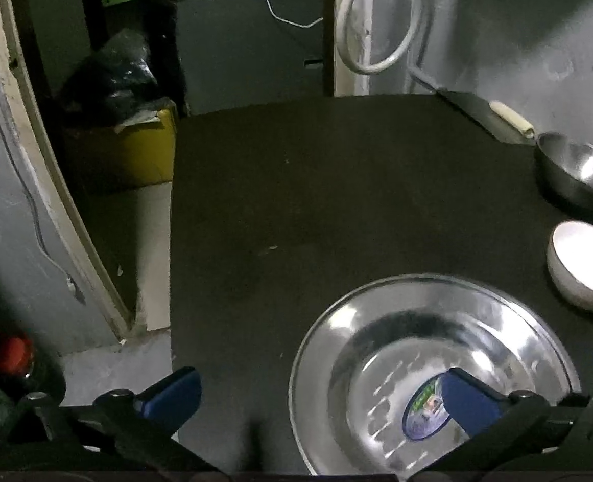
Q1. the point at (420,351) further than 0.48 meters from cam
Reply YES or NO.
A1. NO

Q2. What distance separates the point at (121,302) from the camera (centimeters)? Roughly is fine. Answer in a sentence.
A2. The point at (121,302) lies at roughly 108 centimeters from the camera.

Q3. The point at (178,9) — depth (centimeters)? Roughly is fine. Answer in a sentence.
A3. The point at (178,9) lies at roughly 90 centimeters from the camera.

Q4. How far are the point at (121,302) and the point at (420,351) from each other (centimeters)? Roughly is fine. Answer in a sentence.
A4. The distance from the point at (121,302) to the point at (420,351) is 107 centimeters.

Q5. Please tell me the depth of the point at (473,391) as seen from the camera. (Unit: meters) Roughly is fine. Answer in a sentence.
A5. From where the picture was taken, the point at (473,391) is about 0.10 meters away.

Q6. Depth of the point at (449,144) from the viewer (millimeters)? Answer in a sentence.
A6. The depth of the point at (449,144) is 435 millimeters.

